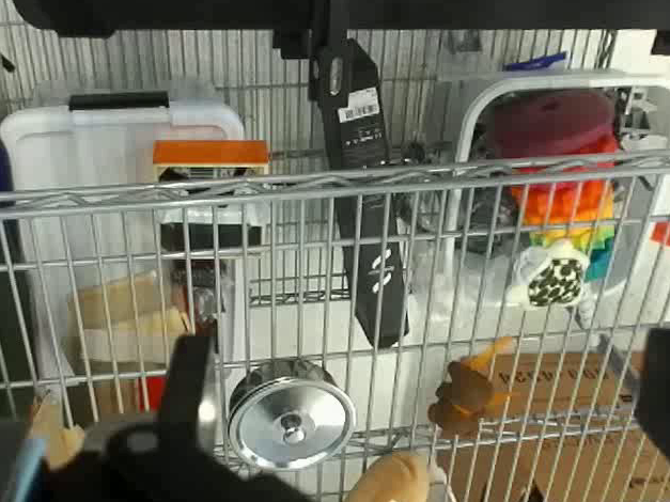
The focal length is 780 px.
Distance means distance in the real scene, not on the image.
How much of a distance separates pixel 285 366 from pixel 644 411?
45.9 centimetres

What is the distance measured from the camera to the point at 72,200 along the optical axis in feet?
1.747

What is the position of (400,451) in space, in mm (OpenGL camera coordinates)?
(58, -180, -700)

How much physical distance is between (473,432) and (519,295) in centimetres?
15.7

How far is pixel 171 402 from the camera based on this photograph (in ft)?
0.413

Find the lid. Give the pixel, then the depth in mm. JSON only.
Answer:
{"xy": [318, 430], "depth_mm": 623}

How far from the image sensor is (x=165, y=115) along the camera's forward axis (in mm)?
908

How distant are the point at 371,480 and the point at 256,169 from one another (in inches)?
16.79

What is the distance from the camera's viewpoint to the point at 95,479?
10.9cm

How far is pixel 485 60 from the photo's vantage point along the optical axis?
3.721ft

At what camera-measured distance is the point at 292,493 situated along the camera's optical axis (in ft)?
0.303

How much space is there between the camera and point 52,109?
890 millimetres

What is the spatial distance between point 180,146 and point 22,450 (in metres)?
0.841

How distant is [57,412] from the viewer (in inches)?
22.66

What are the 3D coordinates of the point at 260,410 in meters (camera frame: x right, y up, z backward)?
(-0.059, -0.125, -0.603)
